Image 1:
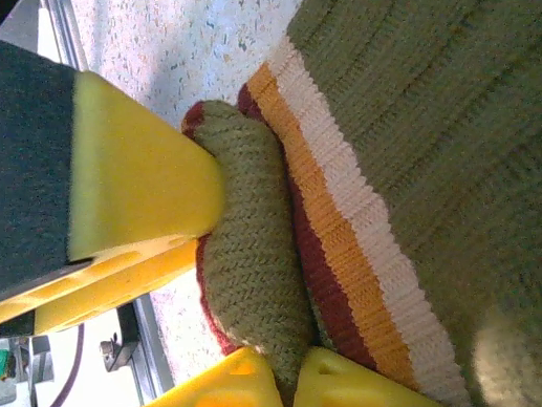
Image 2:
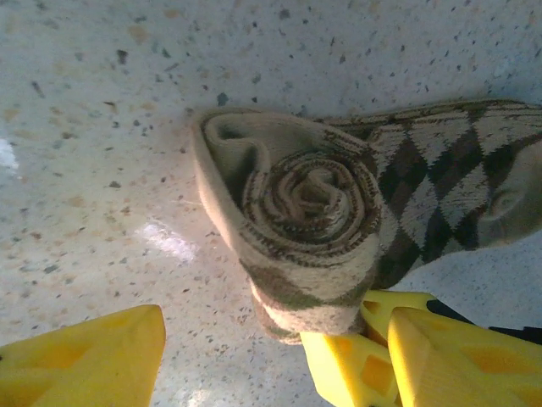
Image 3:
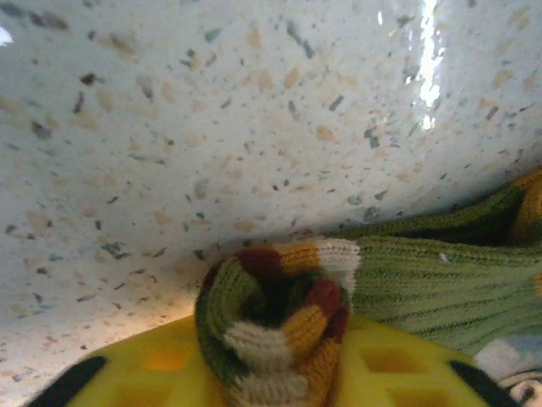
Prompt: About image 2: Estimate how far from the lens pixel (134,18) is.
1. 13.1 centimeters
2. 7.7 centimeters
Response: 2.

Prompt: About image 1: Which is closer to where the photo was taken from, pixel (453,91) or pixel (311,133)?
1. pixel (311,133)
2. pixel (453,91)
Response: 2.

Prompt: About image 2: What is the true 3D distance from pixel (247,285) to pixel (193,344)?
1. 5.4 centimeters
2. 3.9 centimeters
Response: 2.

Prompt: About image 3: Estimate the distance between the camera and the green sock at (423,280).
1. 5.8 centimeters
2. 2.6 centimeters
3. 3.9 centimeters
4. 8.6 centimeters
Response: 4.

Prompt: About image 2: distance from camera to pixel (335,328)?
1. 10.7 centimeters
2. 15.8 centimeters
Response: 1.

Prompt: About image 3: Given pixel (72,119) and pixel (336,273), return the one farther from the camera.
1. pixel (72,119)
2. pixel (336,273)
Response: 2.

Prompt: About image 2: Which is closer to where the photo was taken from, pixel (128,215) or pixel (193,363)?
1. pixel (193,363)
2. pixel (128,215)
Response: 2.

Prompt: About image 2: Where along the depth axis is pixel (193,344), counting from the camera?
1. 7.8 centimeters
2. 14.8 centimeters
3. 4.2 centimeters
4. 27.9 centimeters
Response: 2.

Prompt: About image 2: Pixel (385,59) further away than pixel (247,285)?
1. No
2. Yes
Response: 1.

